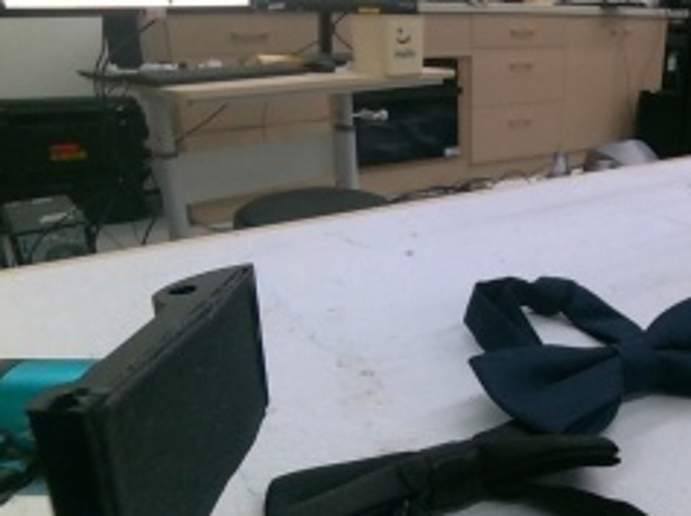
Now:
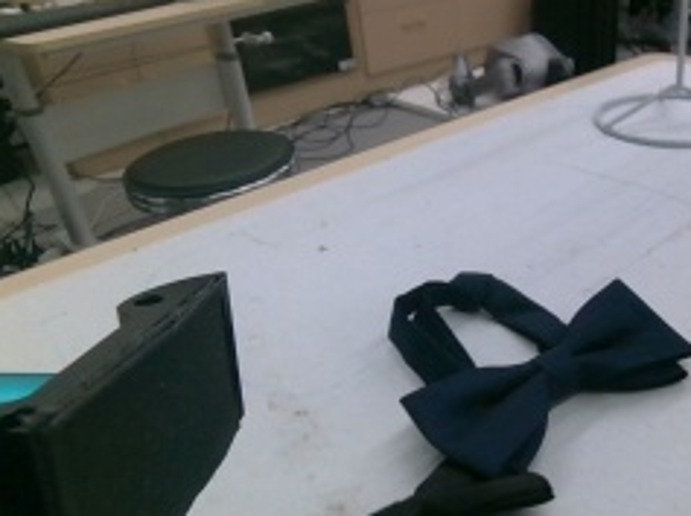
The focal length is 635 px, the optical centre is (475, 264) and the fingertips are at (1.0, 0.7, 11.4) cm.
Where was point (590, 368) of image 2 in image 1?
[669, 364]
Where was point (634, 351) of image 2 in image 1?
out of view
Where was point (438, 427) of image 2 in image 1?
[504, 384]
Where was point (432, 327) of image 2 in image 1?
[510, 313]
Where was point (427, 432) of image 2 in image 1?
[491, 389]
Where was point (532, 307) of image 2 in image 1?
[613, 315]
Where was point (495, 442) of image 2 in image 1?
[561, 406]
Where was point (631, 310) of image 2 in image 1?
out of view
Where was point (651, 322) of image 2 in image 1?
out of view
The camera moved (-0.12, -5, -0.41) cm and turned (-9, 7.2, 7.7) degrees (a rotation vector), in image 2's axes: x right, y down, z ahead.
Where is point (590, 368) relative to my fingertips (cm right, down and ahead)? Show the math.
Match in image 1: (669, 364)
Lens distortion: small
With the camera's turn undone = (669, 364) rotated by (9, -7.2, -7.7) degrees = (588, 242)
Parallax in y = 242 - 368 = -126 px
Pixels from centre = 242 - 264 = -22 px
Depth = (focal length * move down - pixels from centre * move ahead) / parallax = (635 * (-5) - (-22) * (-0.41)) / (-126) = (-3175 - 9.02) / (-126) = -3184.02 / (-126) = 25.3 cm
Right of the camera = (x - centre x) * depth / focal length = (590 - 475) * 25.3 / 635 = 4.6 cm
Down from the camera = (y - centre y) * depth / focal length = (368 - 264) * 25.3 / 635 = 4.1 cm
From the fingertips = (right, down, depth) - fingertips = (4.6, 4.1, 25.3) - (1.0, 0.7, 11.4) = (3.6, 3.4, 13.9) cm
Between the fingers? no
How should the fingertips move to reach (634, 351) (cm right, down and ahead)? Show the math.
Match in image 1: out of view, so can't triangulate
Depth by eye ≈ 26.2 cm
Right of the camera = (x - centre x) * depth / focal length = (634 - 475) * 26.2 / 635 = 6.6 cm
Down from the camera = (y - centre y) * depth / focal length = (351 - 264) * 26.2 / 635 = 3.6 cm
From the fingertips = (right, down, depth) - fingertips = (6.6, 3.6, 26.2) - (1.0, 0.7, 11.4) = (5.6, 2.9, 14.8) cm
Between the fingers? no
